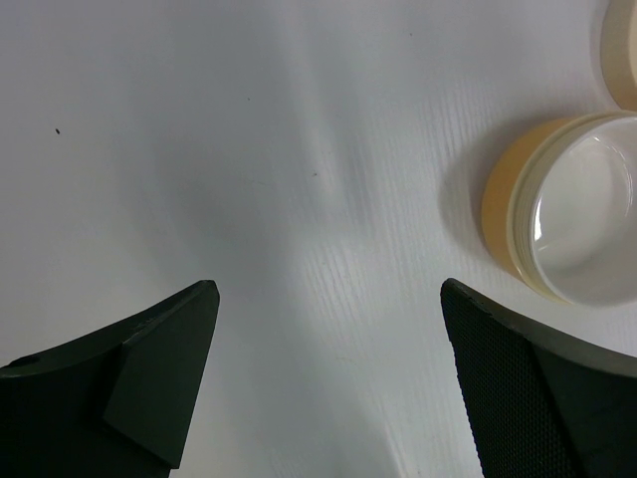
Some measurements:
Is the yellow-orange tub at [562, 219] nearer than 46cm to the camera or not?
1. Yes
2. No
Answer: 1
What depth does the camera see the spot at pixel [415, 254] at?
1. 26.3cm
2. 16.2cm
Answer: 1
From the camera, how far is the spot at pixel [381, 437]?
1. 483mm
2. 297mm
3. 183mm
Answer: 2
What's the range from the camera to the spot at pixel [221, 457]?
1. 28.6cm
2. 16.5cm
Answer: 1
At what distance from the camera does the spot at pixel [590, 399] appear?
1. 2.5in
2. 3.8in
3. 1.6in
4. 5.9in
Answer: 1
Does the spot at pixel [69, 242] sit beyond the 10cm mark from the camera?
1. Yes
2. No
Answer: 1
